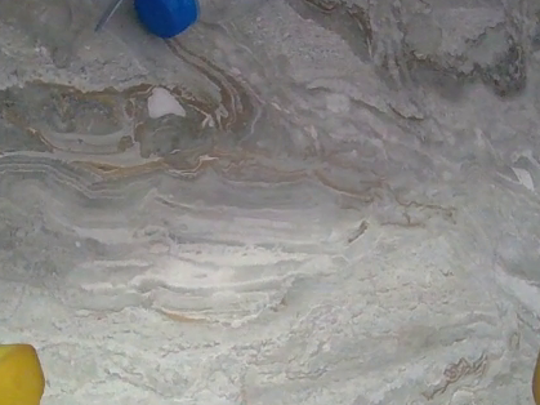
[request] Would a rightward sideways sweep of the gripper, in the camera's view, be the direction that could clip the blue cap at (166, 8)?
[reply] No.
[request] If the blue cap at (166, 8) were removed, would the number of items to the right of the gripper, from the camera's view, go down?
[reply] No.
